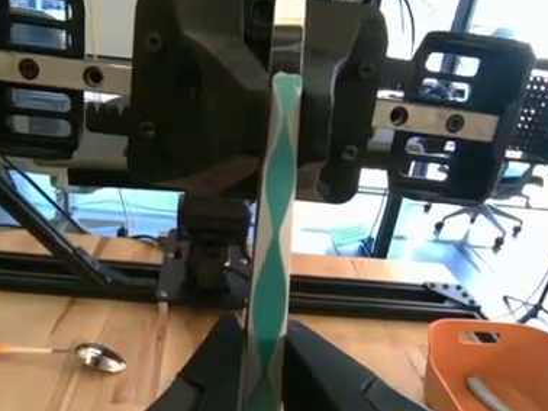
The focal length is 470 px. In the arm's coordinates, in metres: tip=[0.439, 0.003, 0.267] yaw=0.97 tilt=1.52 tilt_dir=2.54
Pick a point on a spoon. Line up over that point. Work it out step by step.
Spoon: at (97, 357)
Spot straight below the gripper: (272, 336)
Gap right in the image ~ -0.120 m
Gap up in the image ~ 0.313 m (measured parallel to the ground, though from here the point appears below the landing spot)
Image right, in the arm's axes = (cos(yaw), sin(yaw)) = (cos(0.97), sin(0.97)) = (0.565, 0.825)
Image up, in the arm's axes = (-sin(yaw), cos(yaw)) = (-0.825, 0.565)
Move = gap right * image right + gap up * image up = -0.120 * (0.565, 0.825) + 0.313 * (-0.825, 0.565) = (-0.326, 0.078) m
Goal = tip + move = (0.439, 0.003) + (-0.326, 0.078) = (0.113, 0.081) m
Distance to move = sqrt((-0.326)**2 + 0.078**2) = 0.335 m
Already lined up (within 0.02 m)? 0.335 >= 0.02, so no
